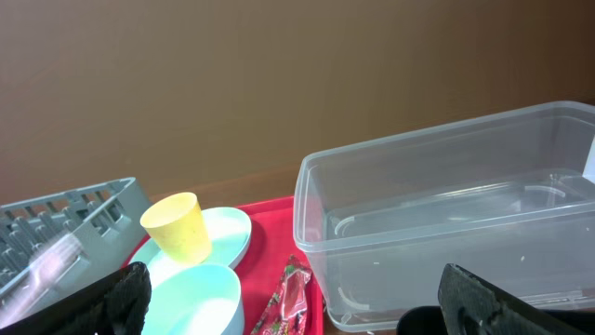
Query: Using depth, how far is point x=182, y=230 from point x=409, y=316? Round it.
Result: about 28 cm
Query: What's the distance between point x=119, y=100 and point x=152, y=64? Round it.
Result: about 11 cm
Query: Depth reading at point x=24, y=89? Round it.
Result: about 61 cm
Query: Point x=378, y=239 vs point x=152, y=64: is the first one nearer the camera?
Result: yes
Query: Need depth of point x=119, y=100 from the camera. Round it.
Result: about 61 cm
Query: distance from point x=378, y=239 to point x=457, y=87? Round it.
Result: about 44 cm
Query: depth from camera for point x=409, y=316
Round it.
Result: about 22 cm
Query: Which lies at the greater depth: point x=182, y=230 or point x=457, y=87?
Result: point x=457, y=87
